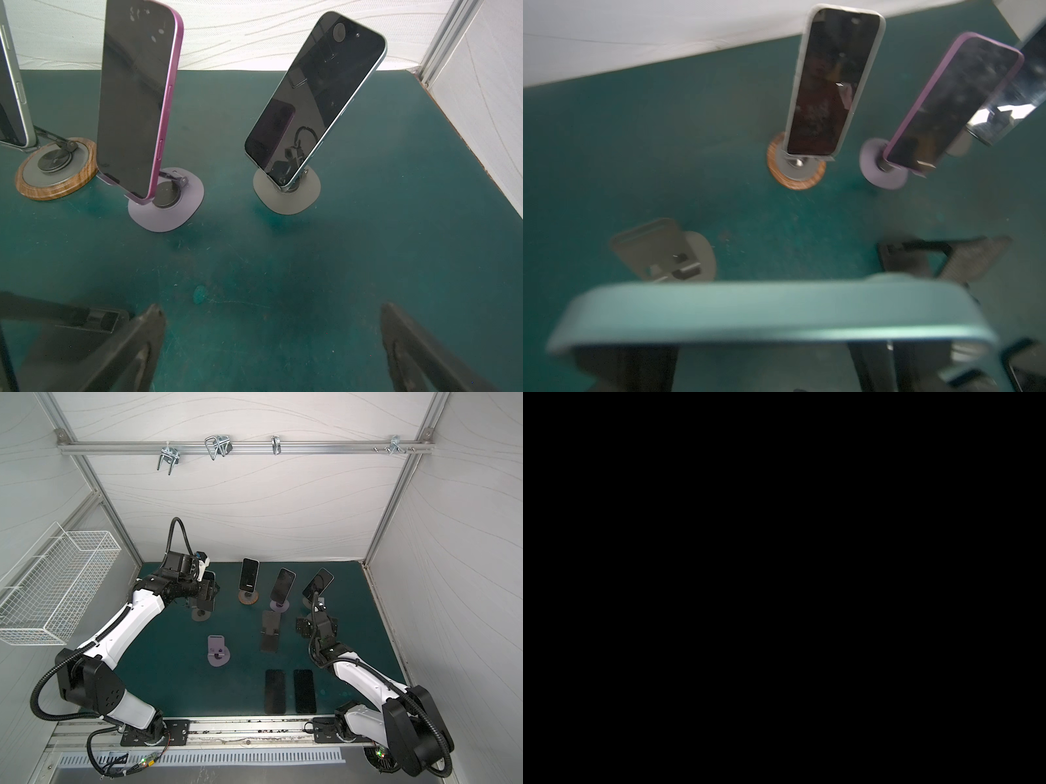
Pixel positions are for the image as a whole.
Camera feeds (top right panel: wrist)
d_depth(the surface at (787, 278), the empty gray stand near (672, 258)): 94 mm
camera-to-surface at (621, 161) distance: 307 mm
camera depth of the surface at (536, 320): 245 mm
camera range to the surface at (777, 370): 284 mm
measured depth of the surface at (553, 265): 261 mm
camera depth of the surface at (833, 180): 361 mm
